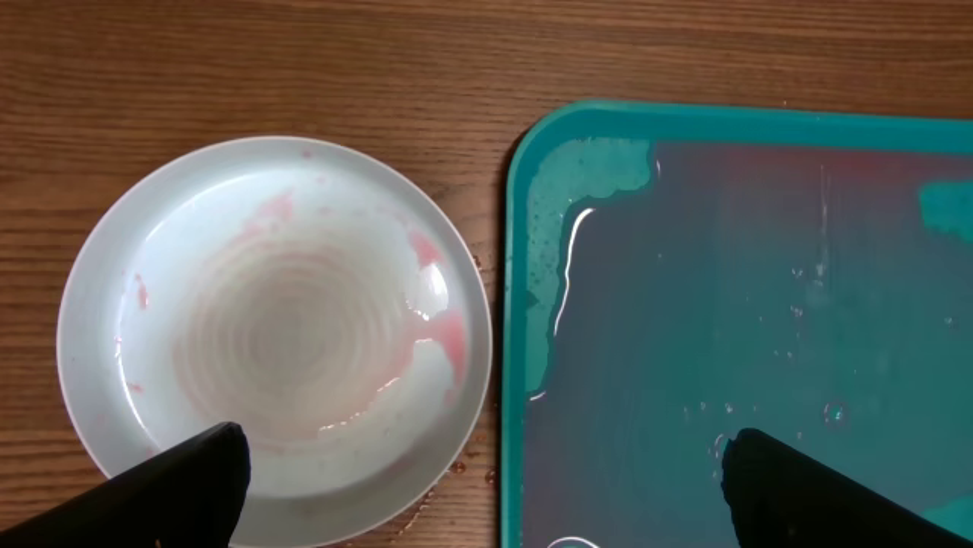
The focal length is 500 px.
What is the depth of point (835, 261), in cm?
28.5
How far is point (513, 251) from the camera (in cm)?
25.4
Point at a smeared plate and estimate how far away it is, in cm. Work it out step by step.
Position in the image: (275, 311)
Edges: (90, 236), (465, 438)
Apparent span = sqrt((465 - 90)^2 + (438 - 236)^2) = 426 px
True span ≈ 18.8 cm
Distance from the camera = focal length * true span / apparent span = 500 * 18.8 / 426 = 22.1 cm
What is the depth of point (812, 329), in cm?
28.4
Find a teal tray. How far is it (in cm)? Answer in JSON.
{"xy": [586, 169], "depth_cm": 26.6}
